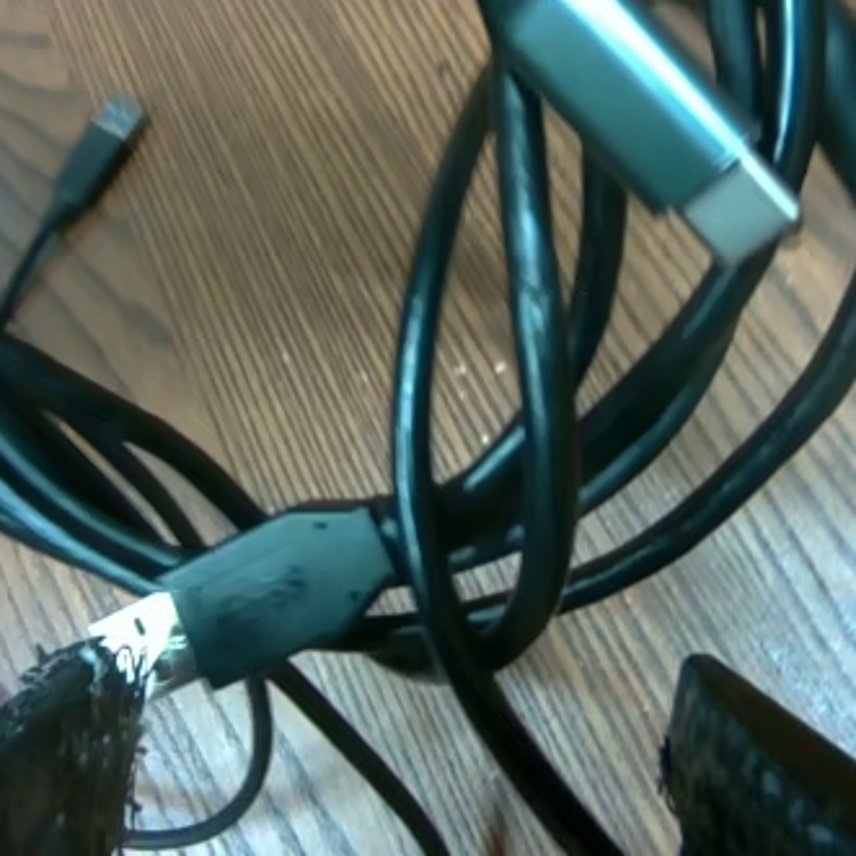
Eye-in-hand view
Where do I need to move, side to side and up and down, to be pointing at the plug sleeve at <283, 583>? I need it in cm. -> 1.5 centimetres to the left; 1.1 centimetres up
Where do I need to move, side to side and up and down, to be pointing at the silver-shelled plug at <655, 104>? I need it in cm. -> 1.9 centimetres to the right; 6.4 centimetres up
